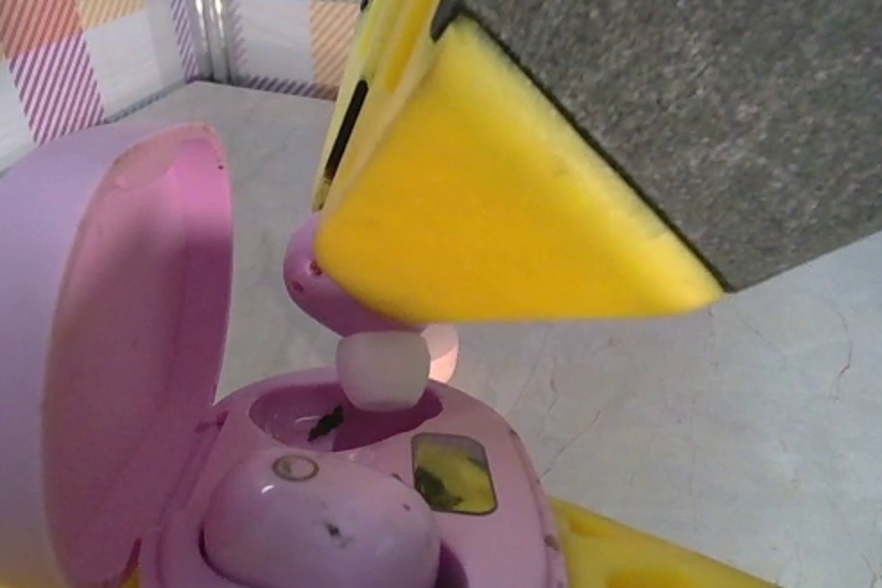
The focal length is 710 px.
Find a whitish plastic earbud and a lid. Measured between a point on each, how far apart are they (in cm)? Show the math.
Whitish plastic earbud: at (330, 533), depth ≈ 5.7 cm
Lid: at (60, 230), depth ≈ 4.7 cm
Offset in the image plane ≈ 3.0 cm
Depth offset = 5.7 - 4.7 = 1.0 cm
Distance = √(offset in the image plane² + depth offset²) = √(3.0² + 1.0²) = 3.2 cm
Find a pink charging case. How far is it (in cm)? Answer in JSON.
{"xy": [86, 443], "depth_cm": 6.7}
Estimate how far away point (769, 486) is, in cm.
29.2
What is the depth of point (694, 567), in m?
0.07
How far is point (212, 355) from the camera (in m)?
0.10
